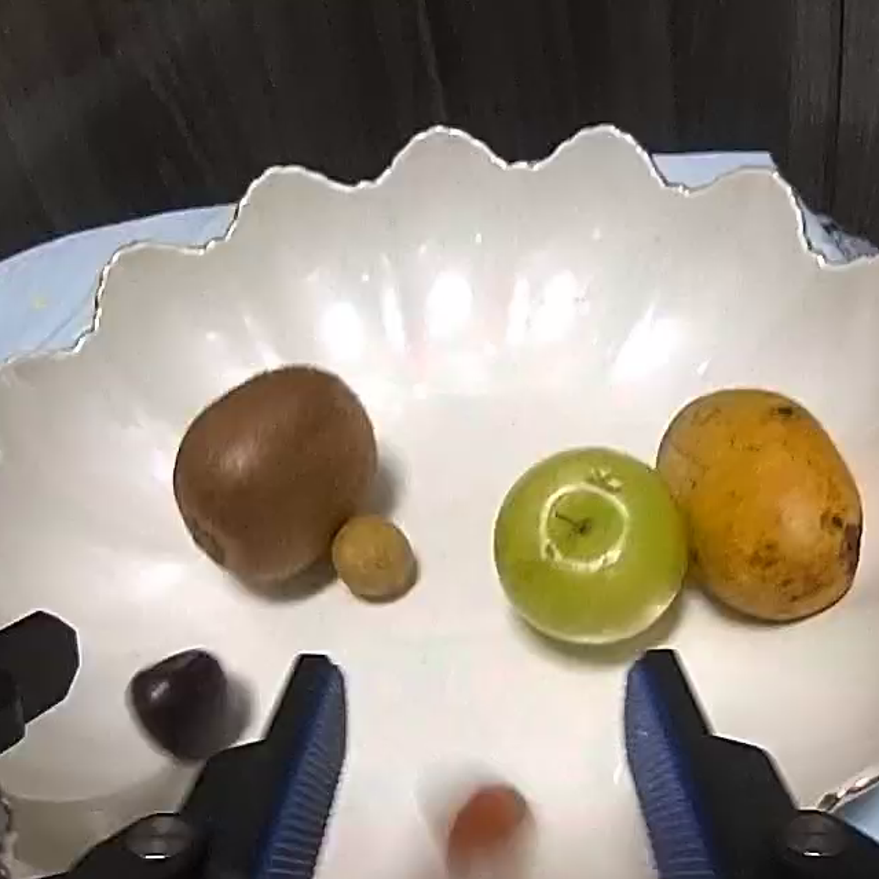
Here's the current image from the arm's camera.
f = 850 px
Q: If the photo is flipped horizontally, on which side of the mango near column 764, row 504 would the small tan fruit near column 372, row 559 appear: left or right?
A: Right
Q: The gripper is over the mango near column 764, row 504 and must go to the green apple near column 589, row 545. Which way across the image should it move, right or left?
A: Left
Q: Which vertical edge of the picture, right or left, is furthest from the kiwi near column 275, row 472?
A: Right
Q: The kiwi near column 275, row 472 would end up on which side, left or right, if the picture were turned through 360°?
A: Left
Q: Is the claim 'the dark plum near column 179, row 699 is not on the left side of the photo' correct?
A: No
Q: If the photo were read like a map with north at the top, which of the dark plum near column 179, row 699 or the mango near column 764, row 504 would be further north?
A: The mango
